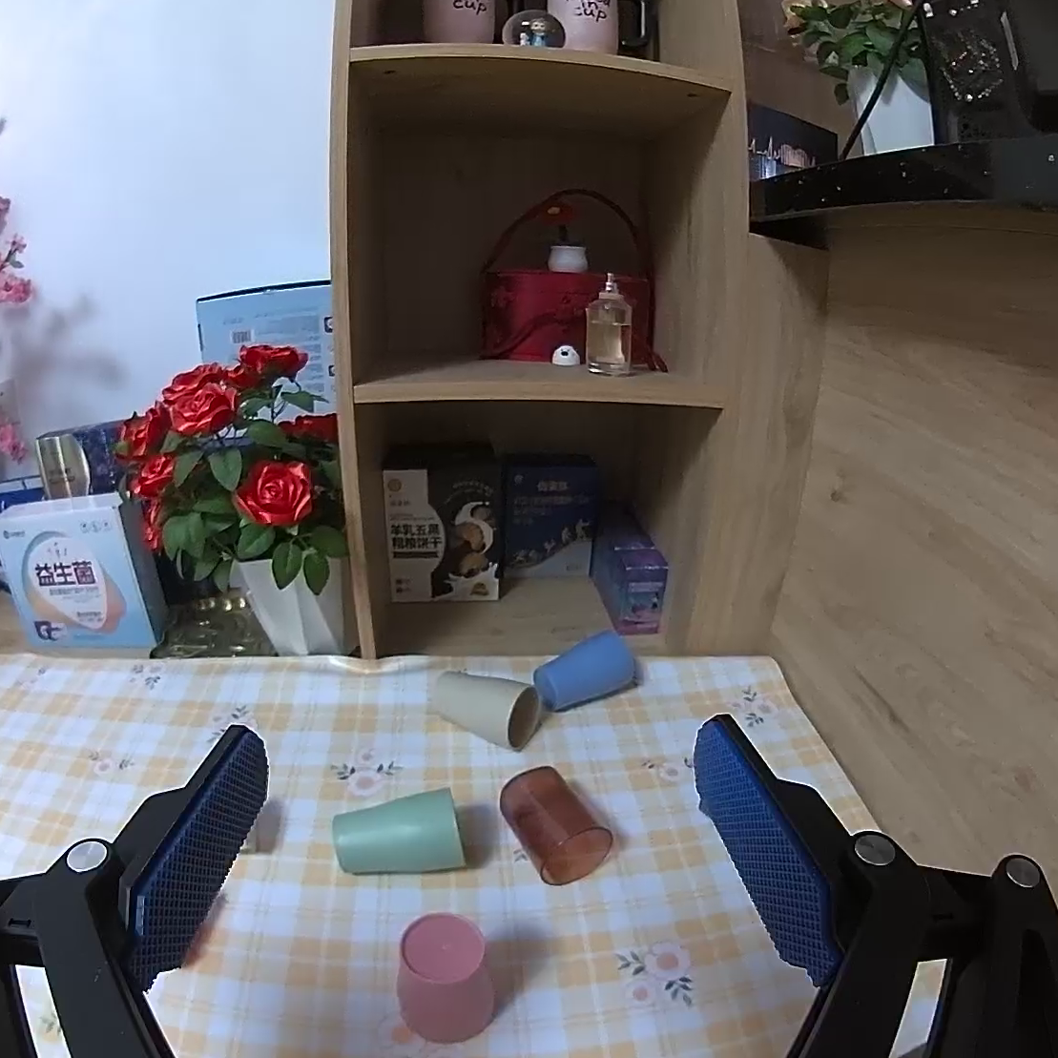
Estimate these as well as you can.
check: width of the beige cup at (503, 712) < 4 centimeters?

No.

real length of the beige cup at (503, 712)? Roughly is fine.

12 centimeters.

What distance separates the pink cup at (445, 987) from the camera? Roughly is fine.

29 centimeters.

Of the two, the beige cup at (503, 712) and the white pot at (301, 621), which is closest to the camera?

The beige cup.

